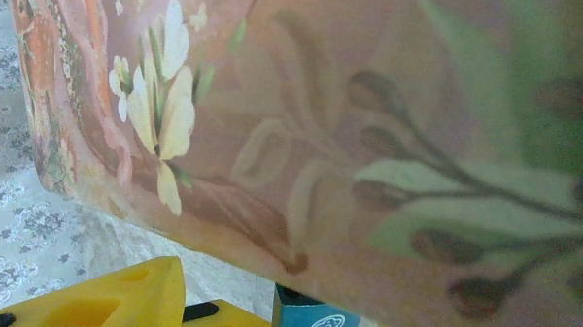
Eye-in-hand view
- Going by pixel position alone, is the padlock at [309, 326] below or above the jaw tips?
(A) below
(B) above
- A
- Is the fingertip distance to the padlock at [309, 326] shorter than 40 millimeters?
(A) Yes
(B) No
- A
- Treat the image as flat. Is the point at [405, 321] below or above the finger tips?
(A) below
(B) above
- A
